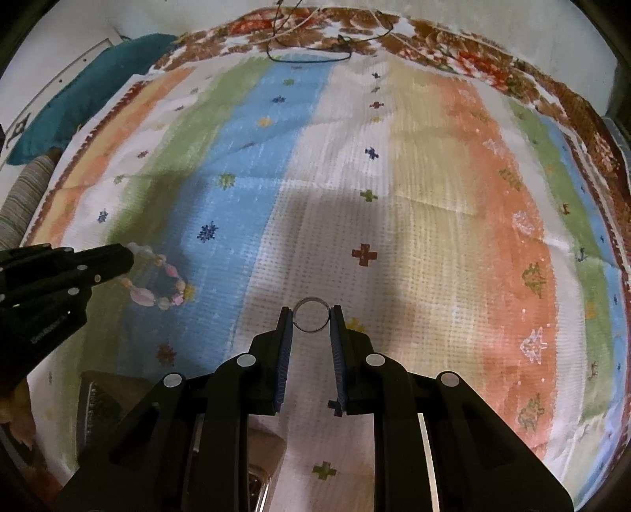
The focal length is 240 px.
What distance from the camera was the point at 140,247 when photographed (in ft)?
0.668

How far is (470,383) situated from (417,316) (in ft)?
0.243

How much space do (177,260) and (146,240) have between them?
0.054 m

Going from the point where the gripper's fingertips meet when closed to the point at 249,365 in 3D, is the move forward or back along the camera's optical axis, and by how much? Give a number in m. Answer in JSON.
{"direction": "back", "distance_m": 0.055}

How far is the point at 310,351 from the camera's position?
0.523ft

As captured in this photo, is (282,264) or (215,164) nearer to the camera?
(282,264)

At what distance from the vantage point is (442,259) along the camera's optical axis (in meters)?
0.183

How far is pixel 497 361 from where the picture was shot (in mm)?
145

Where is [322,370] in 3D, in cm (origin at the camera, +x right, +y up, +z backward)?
(0.5, -7.8, -15.3)

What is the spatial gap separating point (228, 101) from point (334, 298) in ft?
1.110

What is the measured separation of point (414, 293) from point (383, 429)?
0.451 feet

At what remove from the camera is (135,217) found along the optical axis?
22.1cm

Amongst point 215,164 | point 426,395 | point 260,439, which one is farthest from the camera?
point 215,164

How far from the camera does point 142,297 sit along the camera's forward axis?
0.594 feet

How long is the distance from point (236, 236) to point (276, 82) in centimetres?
29.7

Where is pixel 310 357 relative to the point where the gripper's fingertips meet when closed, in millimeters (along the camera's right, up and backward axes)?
(-4, -33, -29)

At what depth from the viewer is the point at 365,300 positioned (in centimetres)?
17.3

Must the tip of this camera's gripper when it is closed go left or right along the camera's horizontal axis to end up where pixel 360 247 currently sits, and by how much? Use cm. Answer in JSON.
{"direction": "right", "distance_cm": 3.5}

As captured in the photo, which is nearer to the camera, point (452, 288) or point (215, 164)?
point (452, 288)

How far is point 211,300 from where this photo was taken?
0.179m

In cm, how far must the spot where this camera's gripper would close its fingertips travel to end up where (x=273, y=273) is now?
7.0

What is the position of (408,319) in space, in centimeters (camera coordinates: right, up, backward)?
(6.9, -4.5, -16.5)

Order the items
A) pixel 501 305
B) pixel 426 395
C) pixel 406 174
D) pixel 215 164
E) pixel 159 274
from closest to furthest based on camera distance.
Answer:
pixel 426 395, pixel 501 305, pixel 159 274, pixel 406 174, pixel 215 164

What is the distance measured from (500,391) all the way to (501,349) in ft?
0.124

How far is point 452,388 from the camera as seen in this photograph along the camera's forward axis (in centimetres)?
6.0

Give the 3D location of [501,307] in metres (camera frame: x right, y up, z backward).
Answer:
(0.164, -0.044, -0.163)

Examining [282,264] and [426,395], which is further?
[282,264]
